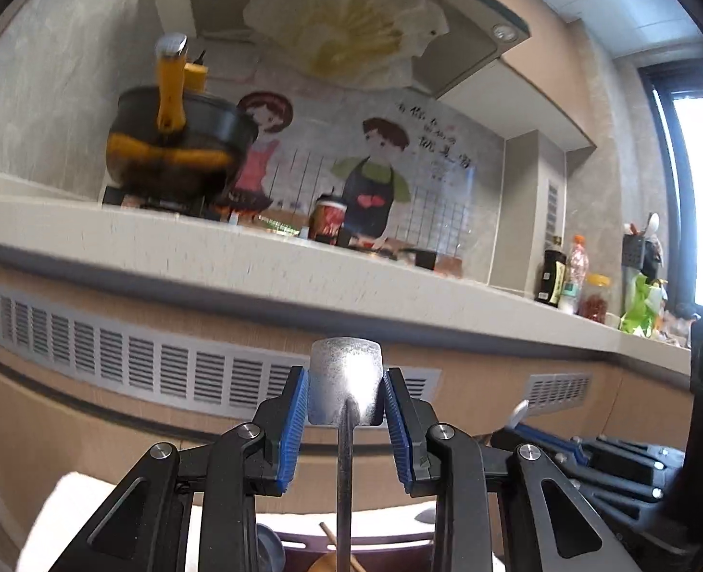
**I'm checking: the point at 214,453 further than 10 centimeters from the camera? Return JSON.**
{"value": false}

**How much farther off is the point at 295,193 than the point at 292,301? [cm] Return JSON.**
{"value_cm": 55}

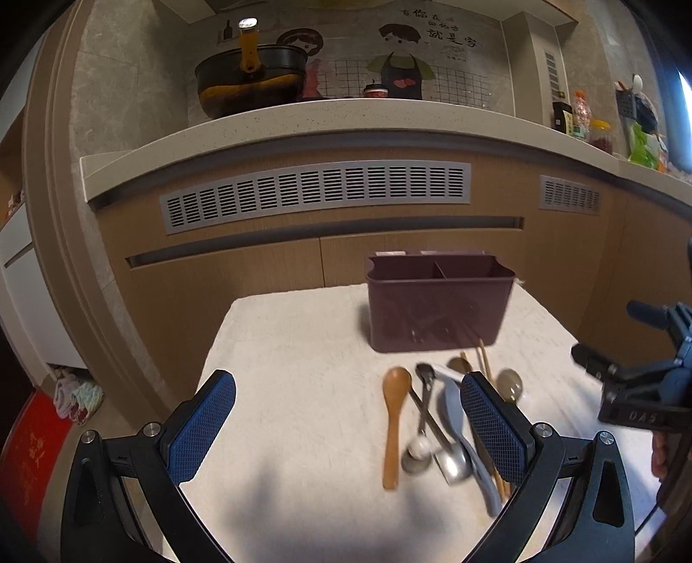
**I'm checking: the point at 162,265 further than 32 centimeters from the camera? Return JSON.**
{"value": true}

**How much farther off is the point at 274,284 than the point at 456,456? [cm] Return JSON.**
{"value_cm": 30}

